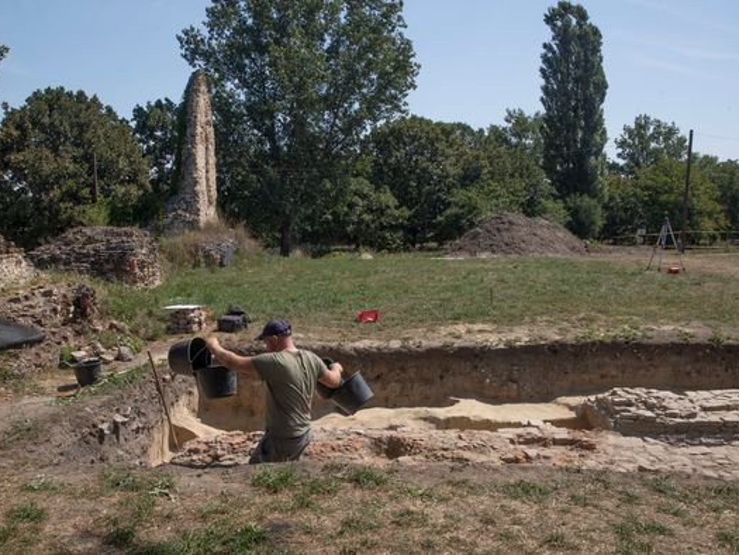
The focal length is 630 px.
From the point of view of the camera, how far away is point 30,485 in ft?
17.3

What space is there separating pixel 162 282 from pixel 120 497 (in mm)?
13139

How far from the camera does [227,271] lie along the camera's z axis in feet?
65.7

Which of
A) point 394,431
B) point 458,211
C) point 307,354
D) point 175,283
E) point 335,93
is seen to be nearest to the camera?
point 307,354

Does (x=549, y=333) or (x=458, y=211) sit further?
(x=458, y=211)

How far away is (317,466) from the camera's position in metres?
5.67

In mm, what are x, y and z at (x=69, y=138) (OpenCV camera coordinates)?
(-13854, -6408, 28633)

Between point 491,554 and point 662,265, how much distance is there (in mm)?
20535

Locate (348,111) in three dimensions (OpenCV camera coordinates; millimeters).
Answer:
(-1052, -8104, 31049)

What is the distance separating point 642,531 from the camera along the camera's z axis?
183 inches

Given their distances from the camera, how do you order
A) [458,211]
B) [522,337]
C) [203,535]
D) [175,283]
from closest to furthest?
[203,535], [522,337], [175,283], [458,211]

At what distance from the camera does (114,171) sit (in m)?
30.0

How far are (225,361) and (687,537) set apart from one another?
3829 mm

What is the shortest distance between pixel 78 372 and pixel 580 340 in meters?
7.89

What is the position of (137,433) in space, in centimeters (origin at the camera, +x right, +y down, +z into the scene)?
(-305, 204, 819)

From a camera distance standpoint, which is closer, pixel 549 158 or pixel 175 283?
pixel 175 283

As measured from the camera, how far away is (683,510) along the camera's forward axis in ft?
16.6

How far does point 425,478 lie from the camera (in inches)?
219

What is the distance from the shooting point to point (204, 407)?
10.1 metres

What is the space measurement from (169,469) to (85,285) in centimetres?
715

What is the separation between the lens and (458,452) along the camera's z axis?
7.06 meters

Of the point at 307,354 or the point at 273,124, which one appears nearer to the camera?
the point at 307,354

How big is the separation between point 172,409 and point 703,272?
16.9 metres
